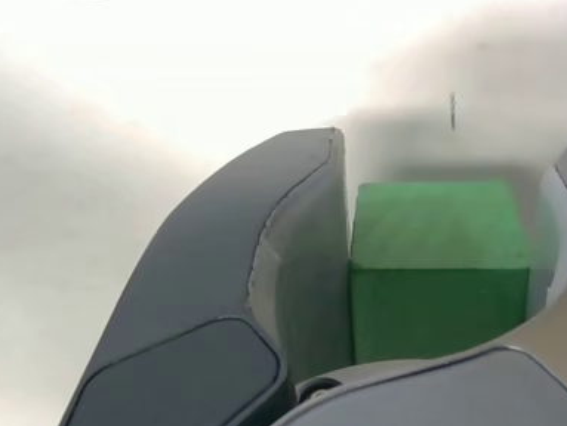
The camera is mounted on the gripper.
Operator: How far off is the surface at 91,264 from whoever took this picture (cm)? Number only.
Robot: 25.6
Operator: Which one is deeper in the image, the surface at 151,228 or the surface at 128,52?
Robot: surface at 151,228
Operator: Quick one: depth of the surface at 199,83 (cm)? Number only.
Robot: 20.2
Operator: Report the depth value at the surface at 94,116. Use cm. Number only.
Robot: 21.9
